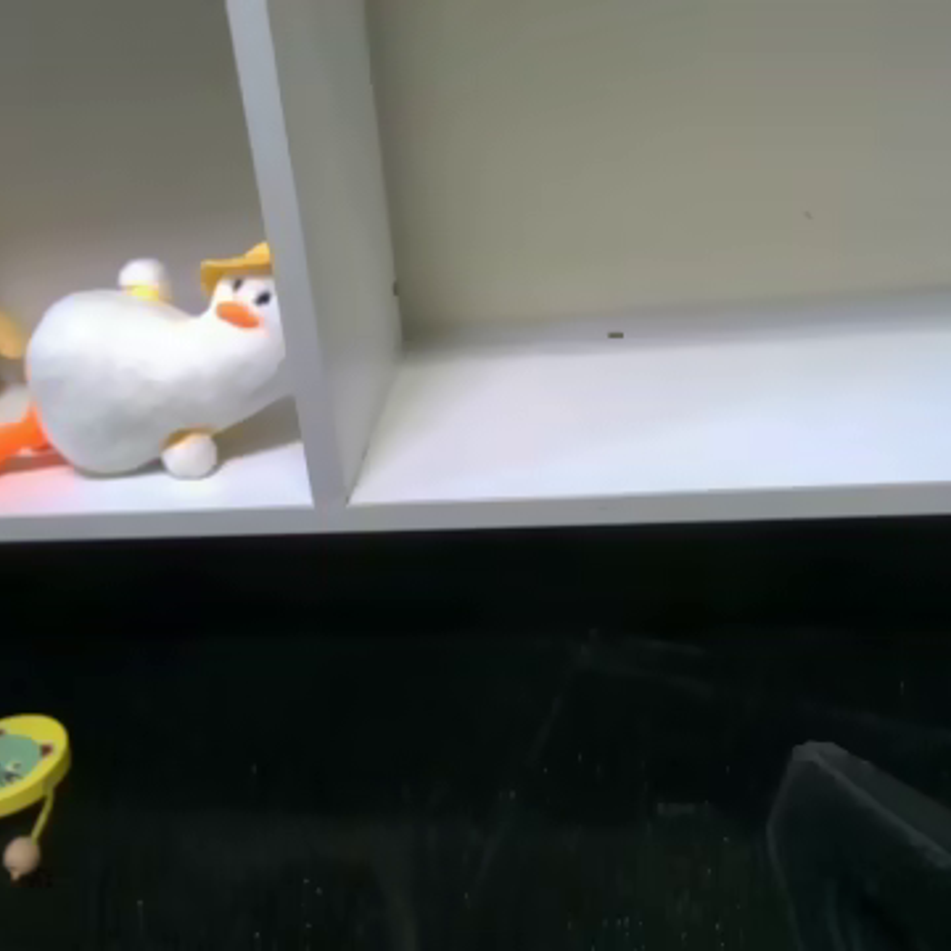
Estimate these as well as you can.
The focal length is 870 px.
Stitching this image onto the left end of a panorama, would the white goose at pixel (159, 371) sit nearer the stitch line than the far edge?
no
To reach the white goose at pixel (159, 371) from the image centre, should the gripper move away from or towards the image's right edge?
away from
